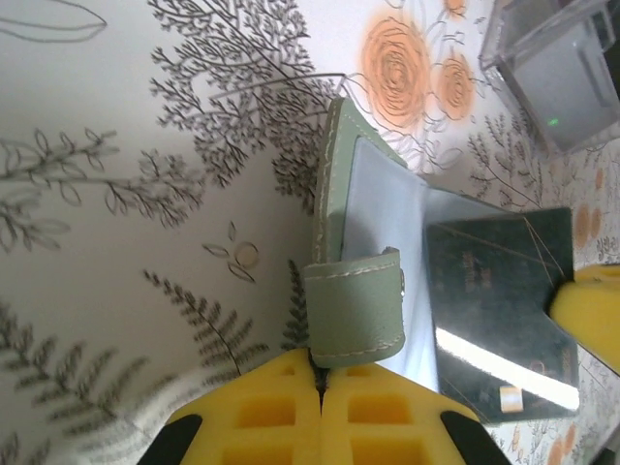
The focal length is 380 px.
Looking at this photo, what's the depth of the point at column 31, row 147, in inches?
2.9 inches.
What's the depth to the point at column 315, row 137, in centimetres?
12.0 centimetres.
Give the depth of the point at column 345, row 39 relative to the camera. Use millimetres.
124 millimetres.
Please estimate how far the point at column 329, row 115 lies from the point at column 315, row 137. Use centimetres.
2.7 centimetres.
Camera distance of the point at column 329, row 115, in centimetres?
9.2 centimetres.
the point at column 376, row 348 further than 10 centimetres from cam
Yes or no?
No.
